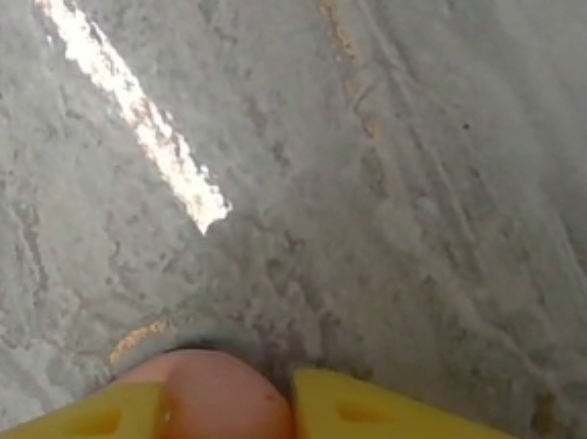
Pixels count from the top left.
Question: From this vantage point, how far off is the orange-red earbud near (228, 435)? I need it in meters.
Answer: Roughly 0.088 m.

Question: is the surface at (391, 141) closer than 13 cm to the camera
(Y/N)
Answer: Y

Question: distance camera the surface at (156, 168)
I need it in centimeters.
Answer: Close to 9.6 cm.

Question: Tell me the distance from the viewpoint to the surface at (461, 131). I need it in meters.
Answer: I'd estimate 0.085 m.

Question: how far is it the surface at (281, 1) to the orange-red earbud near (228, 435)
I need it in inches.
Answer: They're about 1.9 in apart.

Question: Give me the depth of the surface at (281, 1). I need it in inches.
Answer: Depth: 3.4 in.

